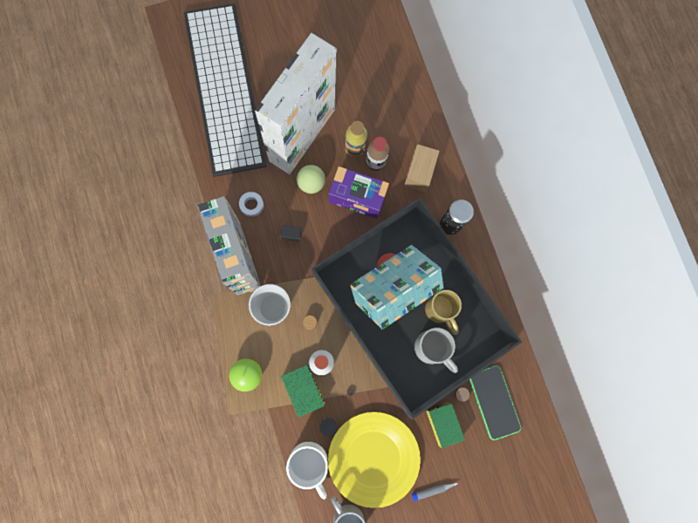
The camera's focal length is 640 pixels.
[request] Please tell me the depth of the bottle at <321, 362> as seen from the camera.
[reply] 1.33 m
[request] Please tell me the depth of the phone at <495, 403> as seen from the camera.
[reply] 1.46 m
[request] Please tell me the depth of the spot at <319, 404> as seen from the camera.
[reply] 1.42 m
